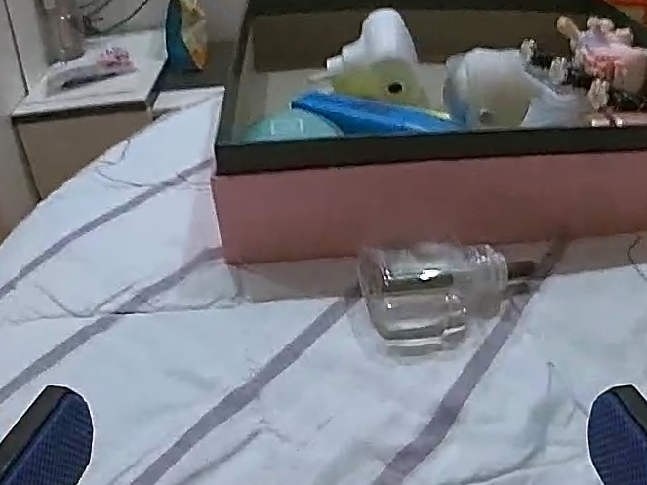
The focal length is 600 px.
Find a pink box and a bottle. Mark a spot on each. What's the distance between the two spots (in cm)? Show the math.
Pink box: at (303, 197), depth ≈ 24.6 cm
Bottle: at (423, 295), depth ≈ 22.8 cm
Offset in the image plane ≈ 6.0 cm
Depth offset = 24.6 - 22.8 = 1.8 cm
Distance = √(offset in the image plane² + depth offset²) = √(6.0² + 1.8²) = 6.3 cm
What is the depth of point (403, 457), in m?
0.179
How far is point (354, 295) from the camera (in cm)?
24.2
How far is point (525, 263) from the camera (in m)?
0.255
